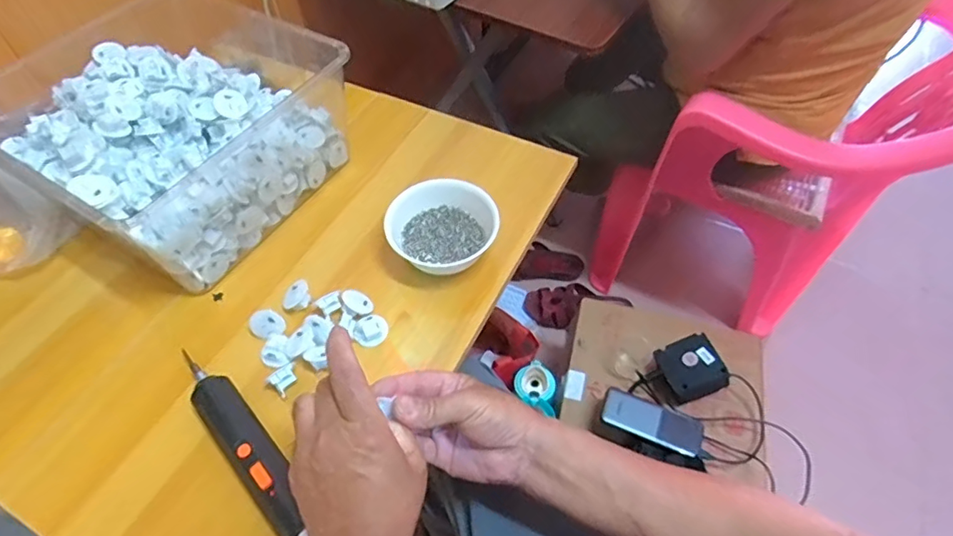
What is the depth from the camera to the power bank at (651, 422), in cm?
70.7
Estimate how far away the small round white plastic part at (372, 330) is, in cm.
52.6
